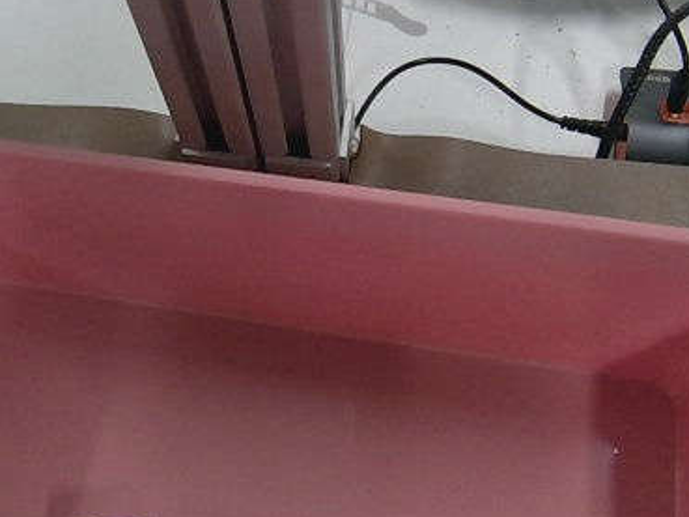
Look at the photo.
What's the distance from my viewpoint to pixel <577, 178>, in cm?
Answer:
The camera is 35.0 cm from pixel <577, 178>.
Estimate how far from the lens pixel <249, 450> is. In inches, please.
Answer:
Its depth is about 12.2 in.
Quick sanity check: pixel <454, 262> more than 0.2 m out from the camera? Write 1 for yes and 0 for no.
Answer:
1
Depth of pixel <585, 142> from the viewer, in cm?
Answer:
Approximately 47.3 cm.
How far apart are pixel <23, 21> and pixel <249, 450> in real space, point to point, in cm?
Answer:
Best guess: 35.2 cm.
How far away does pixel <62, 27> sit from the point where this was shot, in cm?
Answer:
Somewhere near 52.7 cm.
